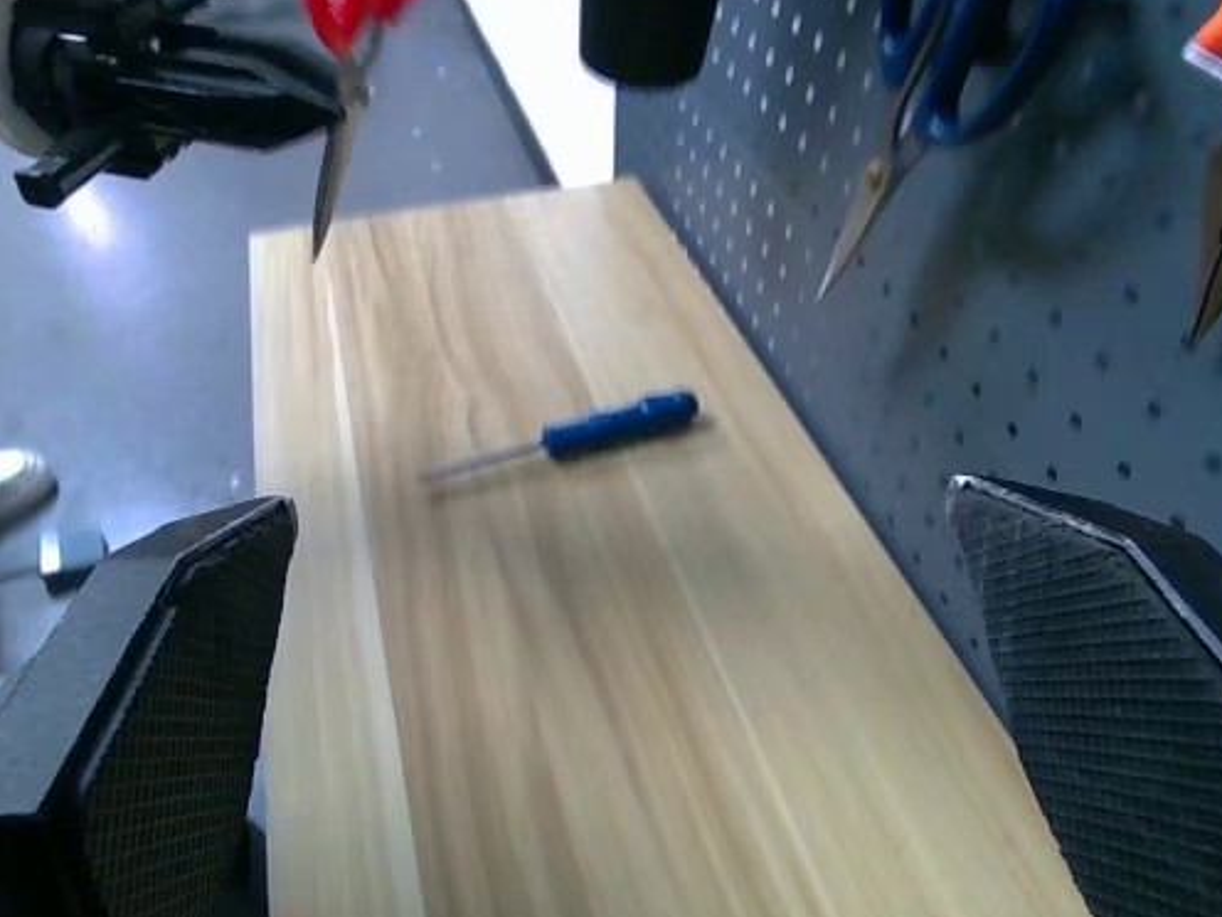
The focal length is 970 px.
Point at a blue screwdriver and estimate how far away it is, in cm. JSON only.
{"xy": [661, 412], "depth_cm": 52.4}
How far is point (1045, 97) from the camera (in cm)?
30.9
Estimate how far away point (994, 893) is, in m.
0.338
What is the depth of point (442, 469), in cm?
50.7
